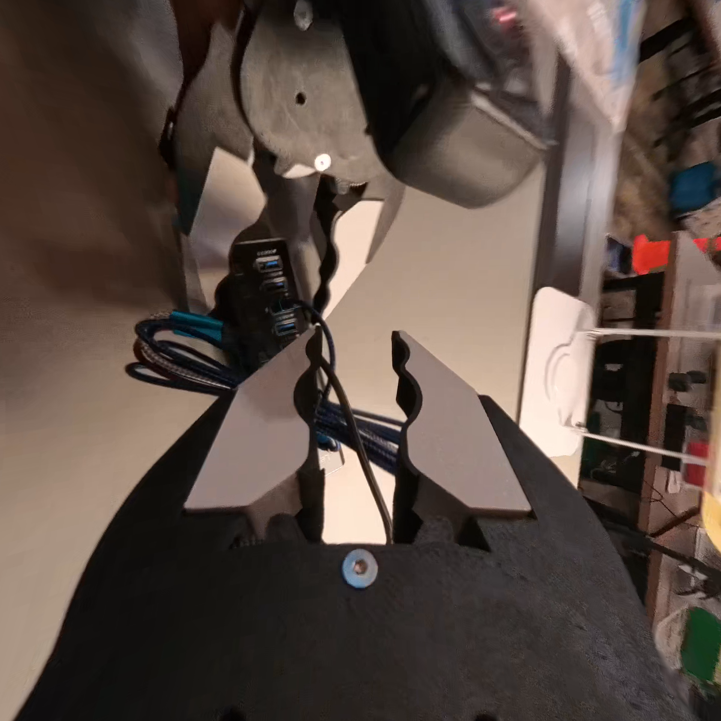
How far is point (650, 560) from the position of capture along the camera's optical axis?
3.887 feet

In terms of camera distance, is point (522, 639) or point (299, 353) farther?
point (299, 353)

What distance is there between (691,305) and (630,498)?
99.0cm

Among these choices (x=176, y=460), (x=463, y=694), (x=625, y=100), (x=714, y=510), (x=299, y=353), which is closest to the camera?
(x=463, y=694)

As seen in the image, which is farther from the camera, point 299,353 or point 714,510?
point 714,510

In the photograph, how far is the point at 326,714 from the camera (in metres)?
0.037

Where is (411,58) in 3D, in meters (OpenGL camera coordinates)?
(0.010, 0.059, -0.060)

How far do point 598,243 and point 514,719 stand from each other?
1.972 ft

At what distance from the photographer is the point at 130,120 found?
0.555 ft

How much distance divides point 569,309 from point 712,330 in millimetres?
1635

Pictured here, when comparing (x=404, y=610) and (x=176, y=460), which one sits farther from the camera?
(x=176, y=460)

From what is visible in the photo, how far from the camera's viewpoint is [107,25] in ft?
0.531

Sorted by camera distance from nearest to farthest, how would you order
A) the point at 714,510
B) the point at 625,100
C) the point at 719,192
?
the point at 714,510, the point at 625,100, the point at 719,192

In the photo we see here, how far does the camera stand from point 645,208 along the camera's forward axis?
2.827 metres

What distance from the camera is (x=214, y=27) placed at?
94 mm

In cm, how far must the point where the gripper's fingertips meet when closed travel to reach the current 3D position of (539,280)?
34.4

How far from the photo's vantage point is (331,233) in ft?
0.538

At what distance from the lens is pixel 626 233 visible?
2.639 meters

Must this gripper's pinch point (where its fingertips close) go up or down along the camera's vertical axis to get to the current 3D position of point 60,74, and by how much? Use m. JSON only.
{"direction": "up", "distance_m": 0.132}

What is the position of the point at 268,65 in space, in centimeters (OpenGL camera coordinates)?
(-3.1, 9.9, -10.1)

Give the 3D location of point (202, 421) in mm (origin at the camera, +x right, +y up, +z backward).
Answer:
(-43, -17, -83)

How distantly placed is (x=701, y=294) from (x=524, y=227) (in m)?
1.732

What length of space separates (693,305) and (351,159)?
1.928 meters

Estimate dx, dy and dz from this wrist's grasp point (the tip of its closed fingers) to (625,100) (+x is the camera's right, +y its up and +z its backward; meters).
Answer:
(0.429, 0.406, -0.335)

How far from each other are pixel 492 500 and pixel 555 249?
1.482ft

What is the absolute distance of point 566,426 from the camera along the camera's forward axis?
43.3 centimetres

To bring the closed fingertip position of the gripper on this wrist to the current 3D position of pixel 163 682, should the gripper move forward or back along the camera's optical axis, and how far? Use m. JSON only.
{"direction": "back", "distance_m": 0.115}
